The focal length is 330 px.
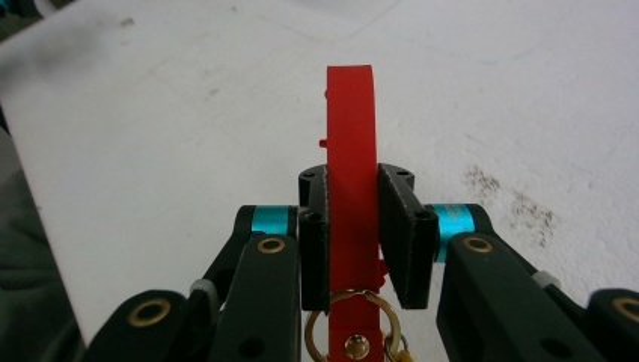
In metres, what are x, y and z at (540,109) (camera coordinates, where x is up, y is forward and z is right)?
(0.044, 0.199, 0.136)

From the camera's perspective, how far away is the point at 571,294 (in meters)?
0.141

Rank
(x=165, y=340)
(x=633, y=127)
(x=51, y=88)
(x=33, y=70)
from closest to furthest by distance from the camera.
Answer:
(x=165, y=340), (x=633, y=127), (x=51, y=88), (x=33, y=70)

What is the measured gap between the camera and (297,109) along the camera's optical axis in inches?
9.68

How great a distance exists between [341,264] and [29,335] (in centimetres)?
32.4

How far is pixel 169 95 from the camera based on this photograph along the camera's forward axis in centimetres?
29.5

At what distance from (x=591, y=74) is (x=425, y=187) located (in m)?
0.134

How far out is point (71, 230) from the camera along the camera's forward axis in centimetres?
22.9

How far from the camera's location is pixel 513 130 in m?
0.195

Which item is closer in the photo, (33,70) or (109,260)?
(109,260)

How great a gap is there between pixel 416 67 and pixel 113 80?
0.981 feet

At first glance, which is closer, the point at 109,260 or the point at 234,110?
the point at 109,260

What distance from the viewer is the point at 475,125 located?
202 mm

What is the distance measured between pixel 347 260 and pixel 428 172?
10.9 centimetres

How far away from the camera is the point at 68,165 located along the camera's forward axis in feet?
0.893

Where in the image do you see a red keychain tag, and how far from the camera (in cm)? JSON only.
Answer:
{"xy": [350, 162], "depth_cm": 10.9}

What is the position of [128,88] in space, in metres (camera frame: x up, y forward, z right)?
(0.092, 0.318, -0.186)

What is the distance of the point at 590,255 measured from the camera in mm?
148
